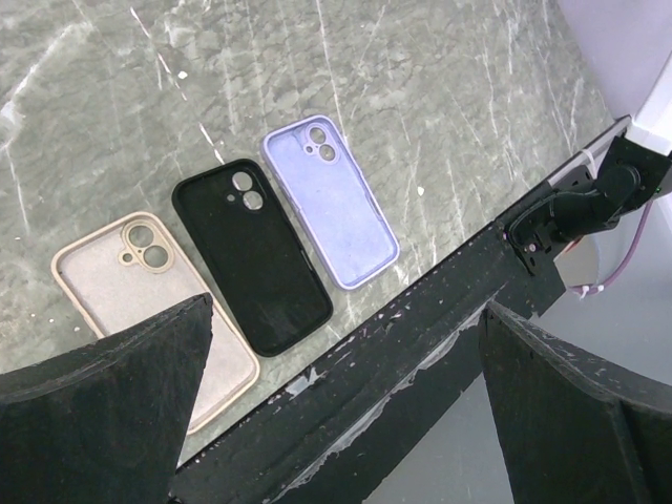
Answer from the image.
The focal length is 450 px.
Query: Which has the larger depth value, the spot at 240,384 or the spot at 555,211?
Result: the spot at 555,211
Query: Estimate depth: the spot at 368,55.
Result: about 466 mm
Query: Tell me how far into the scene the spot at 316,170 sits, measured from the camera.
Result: about 409 mm
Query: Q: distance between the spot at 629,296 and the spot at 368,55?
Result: about 484 mm
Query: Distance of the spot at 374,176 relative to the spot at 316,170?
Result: about 63 mm
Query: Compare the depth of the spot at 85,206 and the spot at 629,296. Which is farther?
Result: the spot at 629,296
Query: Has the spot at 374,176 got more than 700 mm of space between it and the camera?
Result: no
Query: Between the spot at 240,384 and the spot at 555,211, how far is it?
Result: about 413 mm
